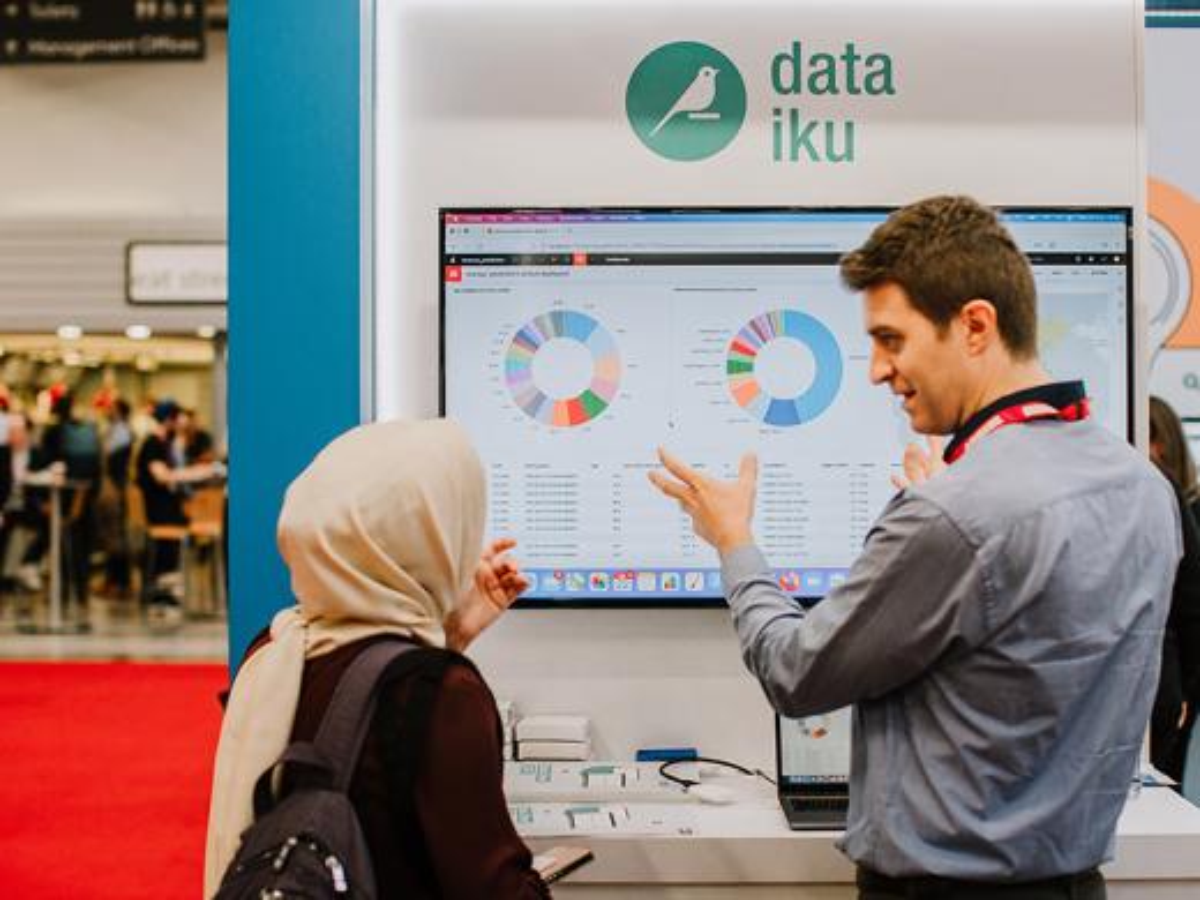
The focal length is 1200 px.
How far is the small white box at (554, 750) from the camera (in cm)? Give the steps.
Opposite edges: (516, 751), (591, 751)
Physical span ≈ 17.3 cm
Apparent span = 591 − 516 = 75 px
Distance = focal length × physical span ÷ apparent span = 1200 × 17.3 ÷ 75 = 276.8 cm
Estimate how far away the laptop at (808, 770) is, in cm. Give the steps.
Opposite edges: (812, 716), (812, 830)
Physical span ≈ 24.5 cm
Apparent span = 830 − 716 = 114 px
Distance = focal length × physical span ÷ apparent span = 1200 × 24.5 ÷ 114 = 257.9 cm
